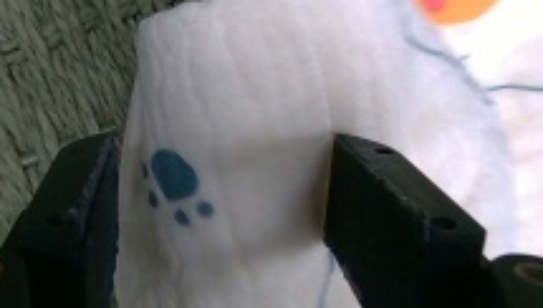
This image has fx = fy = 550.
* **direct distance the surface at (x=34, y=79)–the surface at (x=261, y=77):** 6.6cm
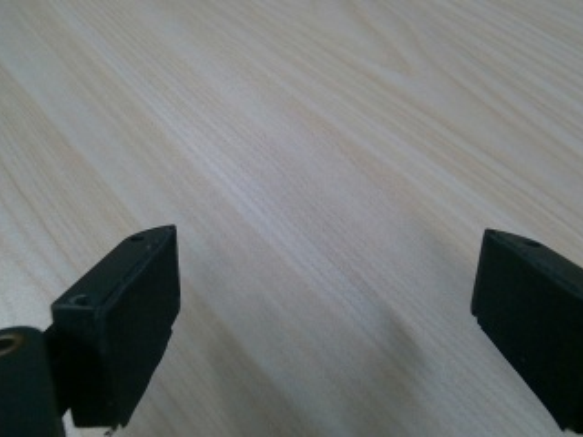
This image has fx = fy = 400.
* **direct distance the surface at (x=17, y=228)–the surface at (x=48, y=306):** 3.0cm
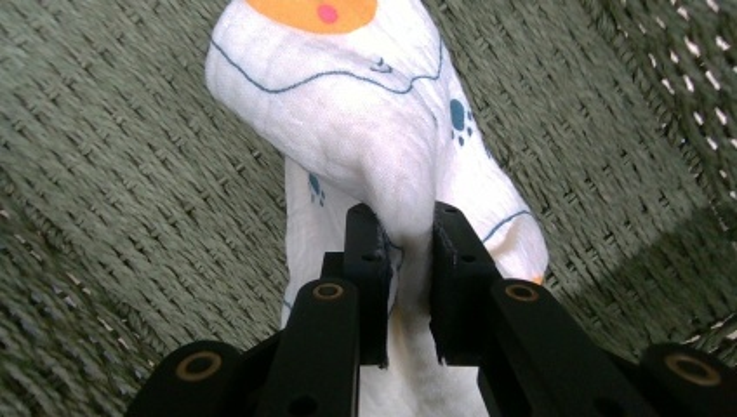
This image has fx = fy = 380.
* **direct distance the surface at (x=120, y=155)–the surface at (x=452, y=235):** 16.0cm
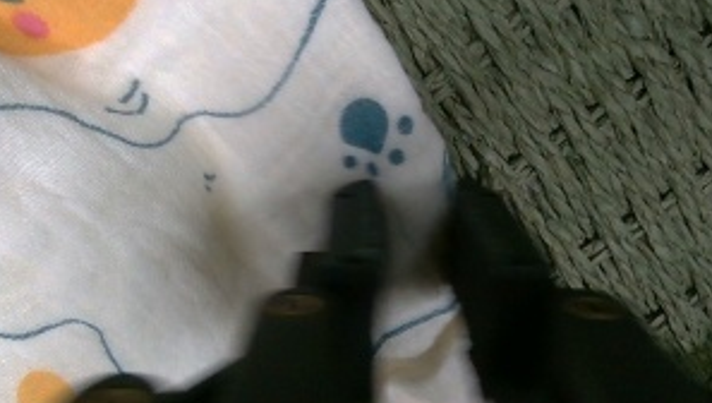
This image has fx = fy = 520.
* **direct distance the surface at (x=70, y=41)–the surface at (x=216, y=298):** 5.0cm
